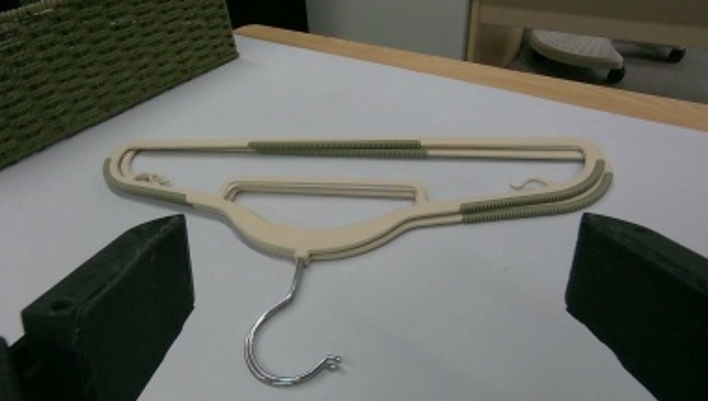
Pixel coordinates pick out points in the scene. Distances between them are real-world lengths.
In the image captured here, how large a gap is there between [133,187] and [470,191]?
0.269m

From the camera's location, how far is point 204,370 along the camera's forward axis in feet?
0.688

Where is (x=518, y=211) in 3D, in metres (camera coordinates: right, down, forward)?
(0.111, 0.008, 0.276)

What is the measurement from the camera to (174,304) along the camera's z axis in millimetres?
82

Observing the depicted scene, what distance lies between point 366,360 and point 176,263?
0.149m

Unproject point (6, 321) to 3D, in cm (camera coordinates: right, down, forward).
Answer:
(-21.4, 7.5, 24.1)

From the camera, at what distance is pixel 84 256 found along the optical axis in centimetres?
27.9

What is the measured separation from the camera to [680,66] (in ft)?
5.638

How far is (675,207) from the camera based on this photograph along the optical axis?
27.2 centimetres

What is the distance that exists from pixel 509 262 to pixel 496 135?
0.143 m

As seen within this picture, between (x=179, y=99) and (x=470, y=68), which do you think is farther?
(x=470, y=68)

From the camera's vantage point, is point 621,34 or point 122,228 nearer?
point 122,228

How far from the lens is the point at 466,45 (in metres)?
1.480

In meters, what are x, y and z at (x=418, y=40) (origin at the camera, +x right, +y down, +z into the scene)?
(0.247, -0.621, 1.578)

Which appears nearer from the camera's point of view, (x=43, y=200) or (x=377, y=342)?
(x=377, y=342)

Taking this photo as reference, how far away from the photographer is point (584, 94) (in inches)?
17.24

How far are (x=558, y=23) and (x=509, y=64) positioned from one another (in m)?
0.541

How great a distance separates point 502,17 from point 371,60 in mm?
1065

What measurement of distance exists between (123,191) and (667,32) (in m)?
1.424

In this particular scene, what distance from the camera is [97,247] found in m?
0.285

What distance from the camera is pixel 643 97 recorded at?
42.1cm

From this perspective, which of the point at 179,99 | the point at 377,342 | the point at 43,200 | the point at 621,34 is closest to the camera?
the point at 377,342

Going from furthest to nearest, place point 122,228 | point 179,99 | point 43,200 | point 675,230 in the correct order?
point 179,99 > point 43,200 > point 122,228 > point 675,230
